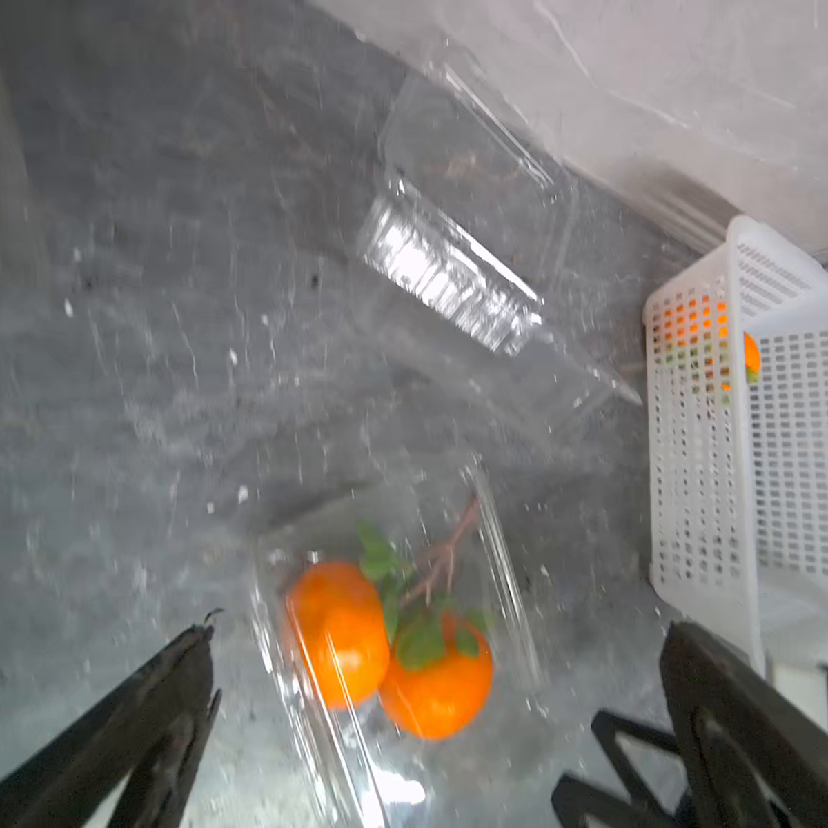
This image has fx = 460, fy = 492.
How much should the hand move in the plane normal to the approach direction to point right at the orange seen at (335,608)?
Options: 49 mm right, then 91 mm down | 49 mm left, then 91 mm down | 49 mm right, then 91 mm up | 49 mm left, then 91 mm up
49 mm left, then 91 mm down
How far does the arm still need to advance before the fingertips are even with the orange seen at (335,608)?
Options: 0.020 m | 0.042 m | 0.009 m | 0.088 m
0.088 m
